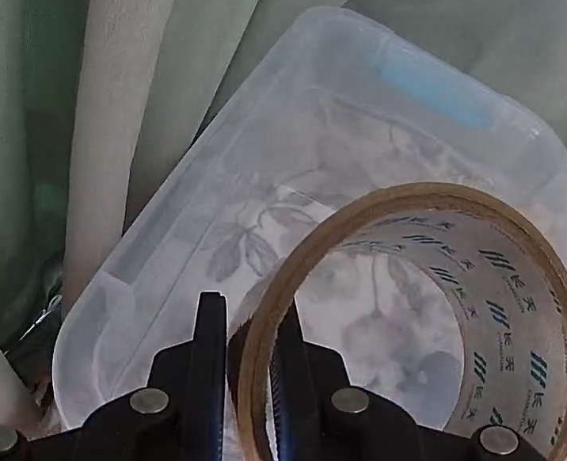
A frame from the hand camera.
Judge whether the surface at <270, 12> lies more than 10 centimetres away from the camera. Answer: Yes
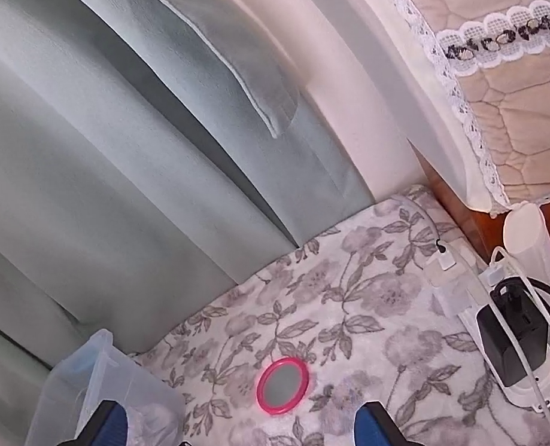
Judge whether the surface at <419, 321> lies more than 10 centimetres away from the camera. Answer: Yes
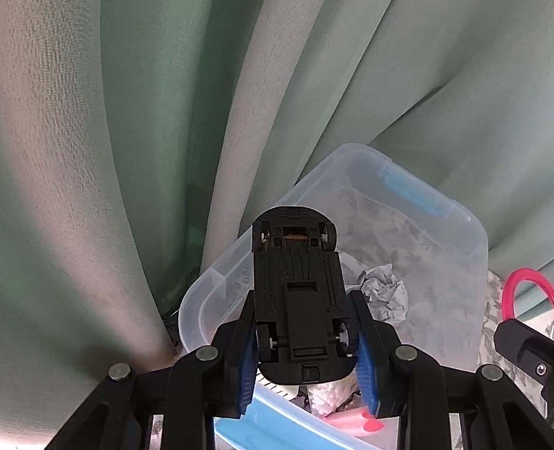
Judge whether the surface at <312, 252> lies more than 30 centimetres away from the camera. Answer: No
